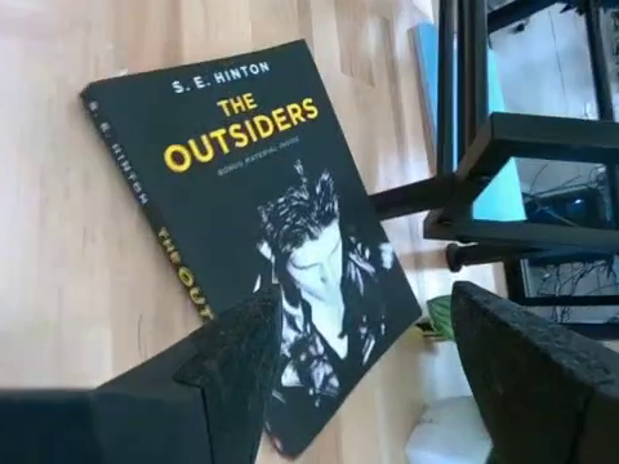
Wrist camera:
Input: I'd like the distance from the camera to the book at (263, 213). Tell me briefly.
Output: About 236mm.
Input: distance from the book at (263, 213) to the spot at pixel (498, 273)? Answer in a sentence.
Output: It's about 355mm.
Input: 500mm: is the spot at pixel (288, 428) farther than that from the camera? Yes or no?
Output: No.
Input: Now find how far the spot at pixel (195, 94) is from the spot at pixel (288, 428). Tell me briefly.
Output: Best guess: 187mm.
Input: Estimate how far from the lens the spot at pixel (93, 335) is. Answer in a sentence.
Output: It's roughly 183mm from the lens.
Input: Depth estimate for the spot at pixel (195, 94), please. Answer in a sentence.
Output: That's 218mm.
